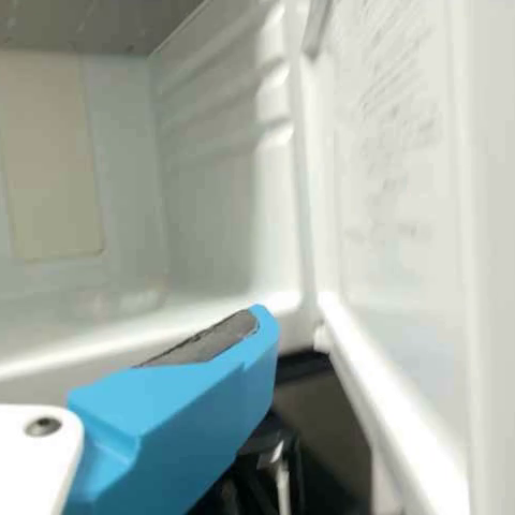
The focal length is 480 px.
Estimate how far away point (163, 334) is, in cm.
33.3
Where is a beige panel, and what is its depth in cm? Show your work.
Location: (47, 161)
Endpoints: (33, 52), (60, 258)
Size in the image = √((60 − 33)² + (258 − 52)²) = 208 px
Physical size ≈ 22.4 cm
Depth = focal length × physical size / size in the image = 480 × 22.4 / 208 = 51.7 cm
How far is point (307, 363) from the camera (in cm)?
36.4
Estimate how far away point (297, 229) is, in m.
0.36
